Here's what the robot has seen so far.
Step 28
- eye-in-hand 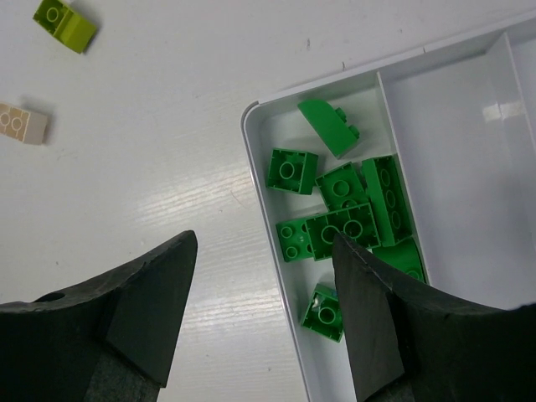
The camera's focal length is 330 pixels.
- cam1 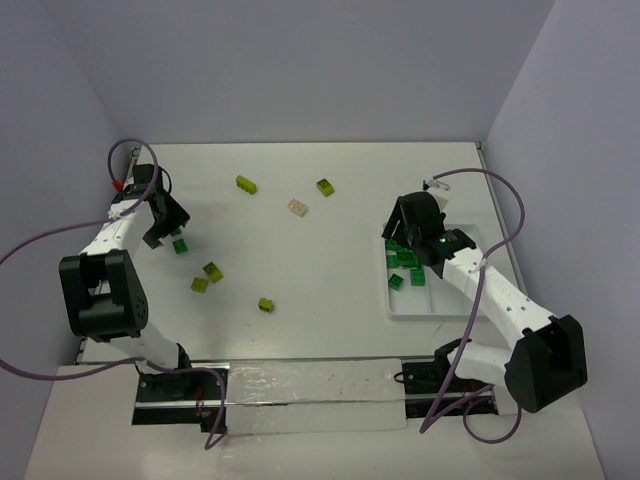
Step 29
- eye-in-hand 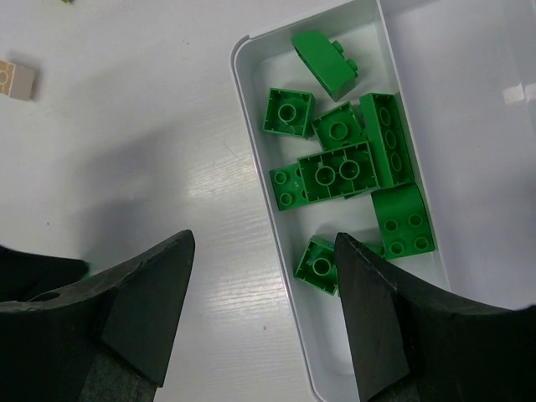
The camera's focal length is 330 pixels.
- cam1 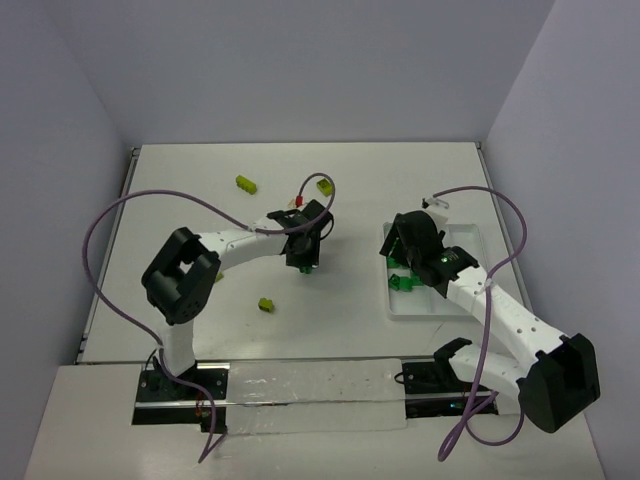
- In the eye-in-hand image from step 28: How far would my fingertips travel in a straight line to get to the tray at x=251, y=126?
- 131mm.
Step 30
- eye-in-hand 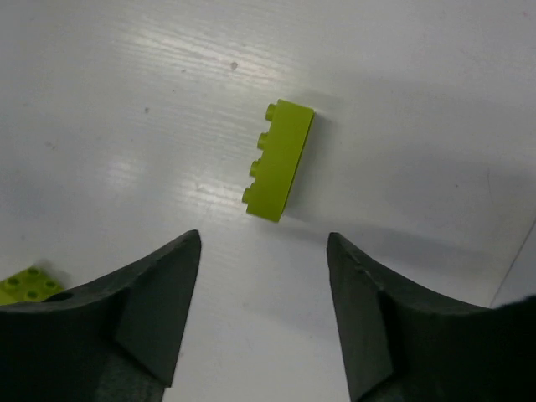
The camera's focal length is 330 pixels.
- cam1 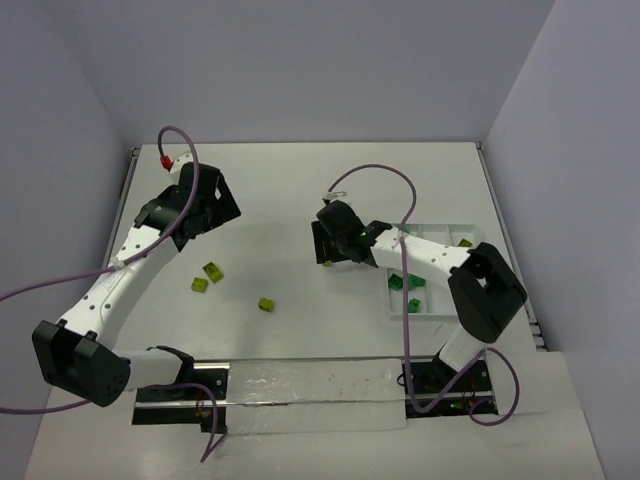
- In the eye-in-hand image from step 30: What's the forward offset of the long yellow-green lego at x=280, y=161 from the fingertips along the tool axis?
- 43mm.
